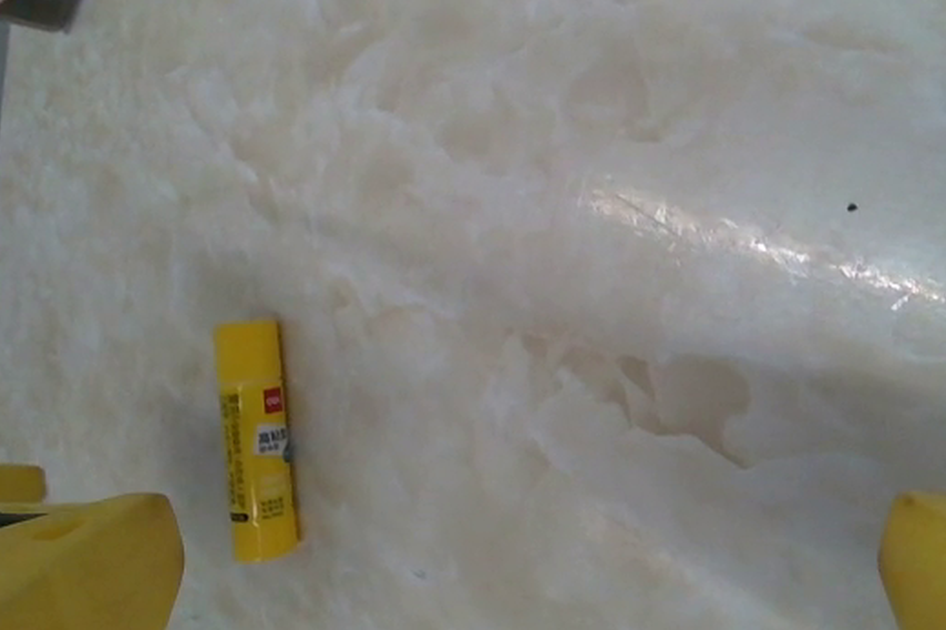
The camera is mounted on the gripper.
Query: How far is the yellow glue stick seen at (265, 532) from where the picture was taken? Measure in metres. No need to be exact.
Result: 0.29 meters
Query: how much sideways and how much vertical for the gripper to target the yellow glue stick seen at (265, 532)
Measure in metres. No need to be exact.
Result: 0.10 meters to the left / 0.15 meters down
